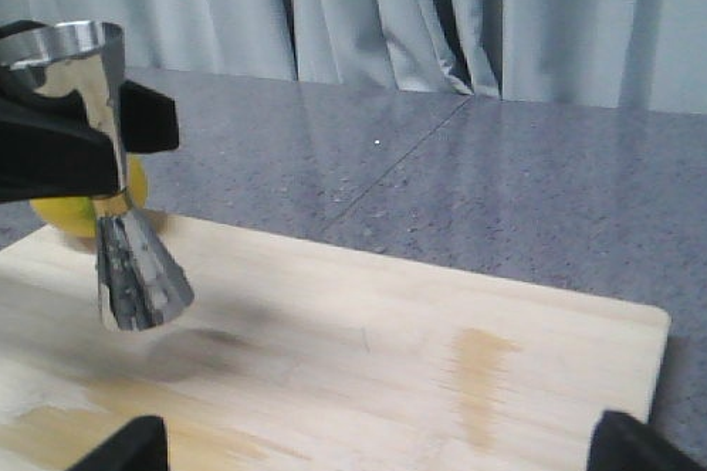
Q: Were the lemon at column 68, row 213 dragged directly toward the gripper, would it drift right or left in this view?
A: right
Q: Before grasping, the arm should get the lemon at column 68, row 213 into the image centre. Should the camera yaw right or left?
A: left
